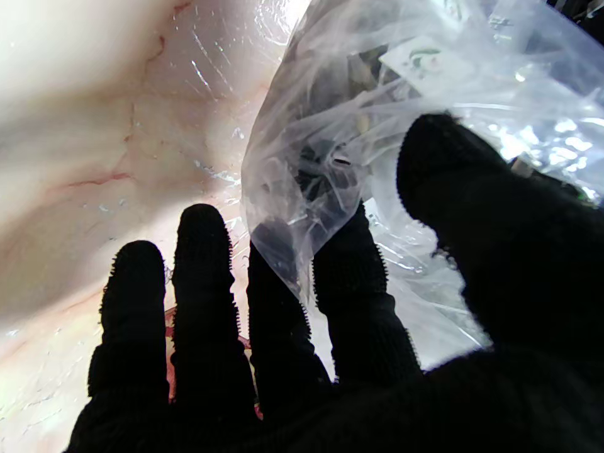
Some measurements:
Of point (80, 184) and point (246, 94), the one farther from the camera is point (246, 94).
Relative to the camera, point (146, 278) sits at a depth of 11.1 cm.
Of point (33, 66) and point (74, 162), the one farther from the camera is point (74, 162).
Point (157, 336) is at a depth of 10.5 cm.
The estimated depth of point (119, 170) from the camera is 17.2 cm.
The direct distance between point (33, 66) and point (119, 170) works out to 6.2 cm.
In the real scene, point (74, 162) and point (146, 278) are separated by 7.7 cm, point to point.
